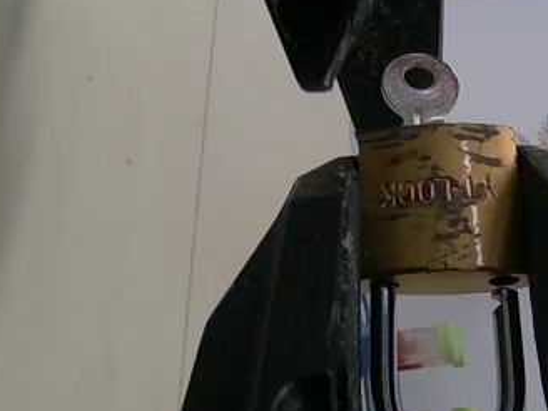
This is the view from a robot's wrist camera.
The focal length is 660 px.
How broad is the padlock at pixel (438, 181)? Reply in plain English.
roughly 2.2 centimetres
Tell me how long the padlock at pixel (438, 181) is, end to end. Reply in plain English.
It measures roughly 3.9 centimetres.
